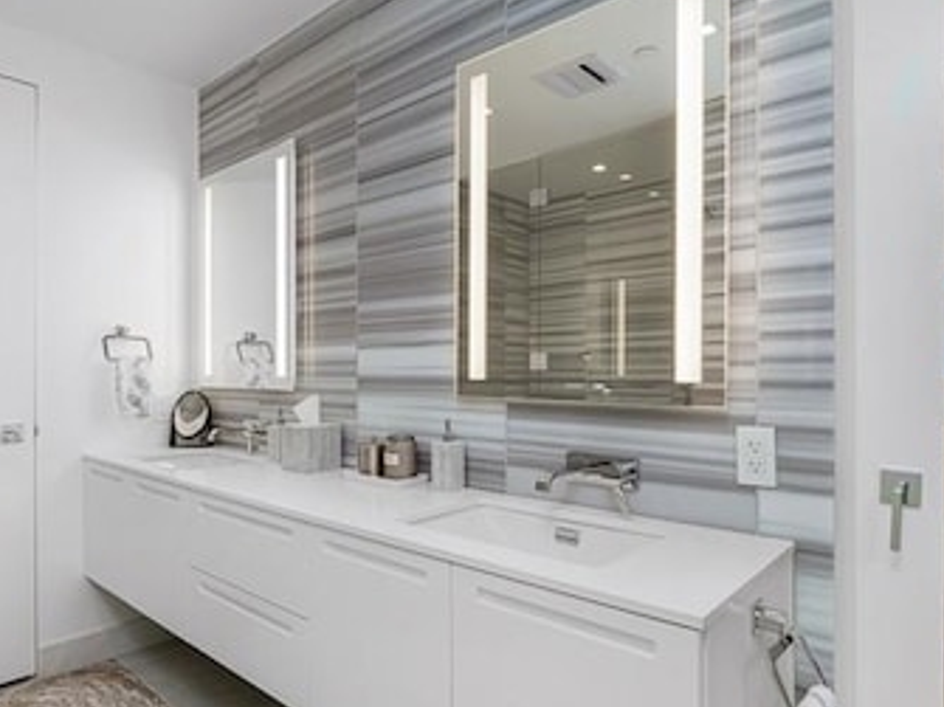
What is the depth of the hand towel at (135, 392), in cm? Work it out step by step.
Edges: (136, 359), (142, 418)
True size ≈ 26.4 cm
Apparent size = sqrt((142 - 136)^2 + (418 - 359)^2) = 59 px
Focal length ≈ 650 px
Depth = focal length * true size / apparent size = 650 * 26.4 / 59 = 290.8 cm
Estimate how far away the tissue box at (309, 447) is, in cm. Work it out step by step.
Edges: (267, 447), (341, 447)
True size ≈ 27.2 cm
Apparent size = 341 - 267 = 74 px
Depth = focal length * true size / apparent size = 650 * 27.2 / 74 = 238.9 cm
